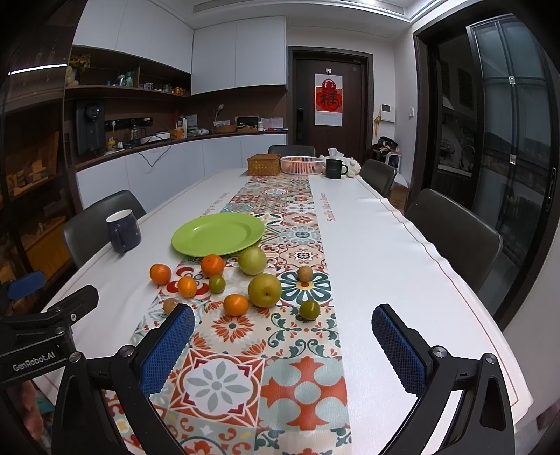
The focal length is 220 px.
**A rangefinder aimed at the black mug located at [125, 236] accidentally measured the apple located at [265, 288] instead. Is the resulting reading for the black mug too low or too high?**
too low

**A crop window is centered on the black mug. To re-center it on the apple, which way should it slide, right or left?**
right

